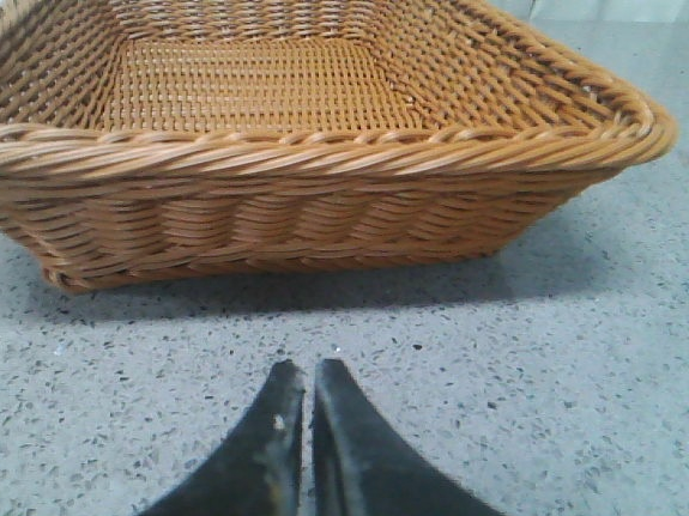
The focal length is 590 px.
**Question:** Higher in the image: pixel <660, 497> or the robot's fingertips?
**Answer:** the robot's fingertips

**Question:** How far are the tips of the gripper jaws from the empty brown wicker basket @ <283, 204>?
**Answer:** 7.5 cm

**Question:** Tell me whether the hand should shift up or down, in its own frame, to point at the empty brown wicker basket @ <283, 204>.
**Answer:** up

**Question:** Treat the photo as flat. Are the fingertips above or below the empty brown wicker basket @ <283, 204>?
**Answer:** below

